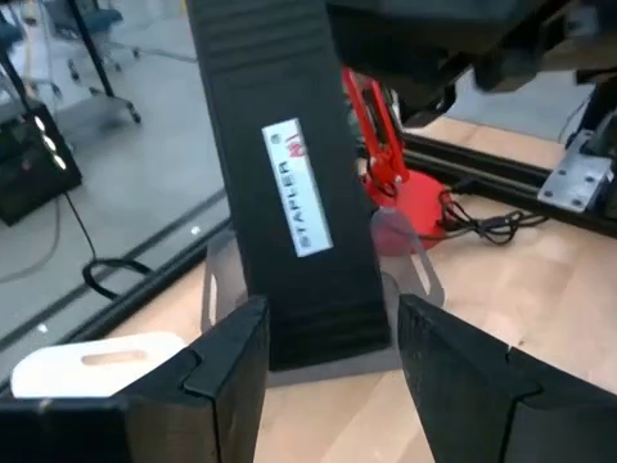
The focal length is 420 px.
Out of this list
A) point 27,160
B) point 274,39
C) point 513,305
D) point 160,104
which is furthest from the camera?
point 160,104

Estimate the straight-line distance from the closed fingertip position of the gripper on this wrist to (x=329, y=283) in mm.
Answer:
7

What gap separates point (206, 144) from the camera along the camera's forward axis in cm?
259.3

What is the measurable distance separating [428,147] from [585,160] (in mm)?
198

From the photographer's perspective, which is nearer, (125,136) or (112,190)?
(112,190)

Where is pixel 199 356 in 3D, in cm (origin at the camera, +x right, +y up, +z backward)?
(-1.9, -2.1, -7.0)

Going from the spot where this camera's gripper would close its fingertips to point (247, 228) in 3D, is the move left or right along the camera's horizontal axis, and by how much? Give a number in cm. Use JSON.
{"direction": "left", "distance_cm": 2.2}

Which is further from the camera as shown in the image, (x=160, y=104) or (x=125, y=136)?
(x=160, y=104)

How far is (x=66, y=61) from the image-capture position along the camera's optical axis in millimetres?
3353

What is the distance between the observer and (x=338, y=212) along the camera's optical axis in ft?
0.363

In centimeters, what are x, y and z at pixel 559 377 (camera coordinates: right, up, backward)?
(3.9, -2.2, -6.5)

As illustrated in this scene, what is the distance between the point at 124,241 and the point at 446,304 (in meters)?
1.818

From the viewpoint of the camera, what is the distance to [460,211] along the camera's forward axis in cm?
51.8

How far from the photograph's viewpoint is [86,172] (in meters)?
2.458

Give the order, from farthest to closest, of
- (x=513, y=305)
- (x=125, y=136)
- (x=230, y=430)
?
1. (x=125, y=136)
2. (x=513, y=305)
3. (x=230, y=430)

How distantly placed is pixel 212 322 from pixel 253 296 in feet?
0.881

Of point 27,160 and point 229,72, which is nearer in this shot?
point 229,72

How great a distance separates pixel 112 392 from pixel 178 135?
260.0 centimetres

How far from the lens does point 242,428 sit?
0.246 feet

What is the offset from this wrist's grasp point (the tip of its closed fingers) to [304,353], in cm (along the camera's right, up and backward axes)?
(-0.7, -1.3, -0.3)

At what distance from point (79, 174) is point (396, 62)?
2655mm

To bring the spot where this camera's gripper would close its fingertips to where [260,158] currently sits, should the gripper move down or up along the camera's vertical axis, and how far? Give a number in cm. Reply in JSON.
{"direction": "up", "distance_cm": 3.9}

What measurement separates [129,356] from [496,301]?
34.8 centimetres

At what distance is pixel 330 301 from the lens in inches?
4.38

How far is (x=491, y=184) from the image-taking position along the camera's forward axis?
1.773ft

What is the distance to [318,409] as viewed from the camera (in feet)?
1.161

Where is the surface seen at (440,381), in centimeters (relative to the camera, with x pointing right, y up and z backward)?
(2.5, -2.9, -8.1)
